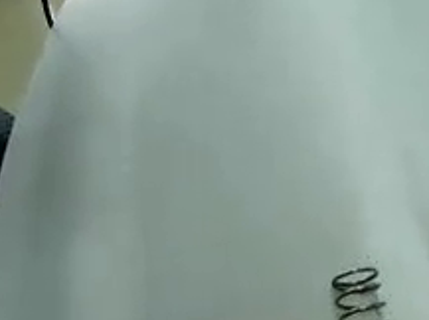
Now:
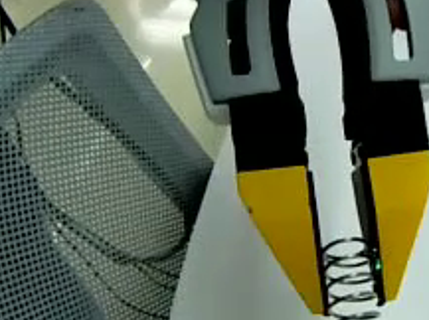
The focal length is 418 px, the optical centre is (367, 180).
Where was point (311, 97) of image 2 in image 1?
[132, 1]
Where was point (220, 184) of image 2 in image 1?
[23, 145]
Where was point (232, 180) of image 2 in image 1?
[35, 134]
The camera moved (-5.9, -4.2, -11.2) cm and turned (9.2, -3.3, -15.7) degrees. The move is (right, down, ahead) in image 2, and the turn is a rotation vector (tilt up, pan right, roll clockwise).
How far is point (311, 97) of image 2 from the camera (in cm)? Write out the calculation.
Same point in image 1: (132, 1)
Lens distortion: too large to triangulate
Estimated depth ~ 36.6 cm
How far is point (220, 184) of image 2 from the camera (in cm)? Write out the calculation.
Same point in image 1: (23, 145)
Lens distortion: too large to triangulate
Estimated depth ~ 29.6 cm
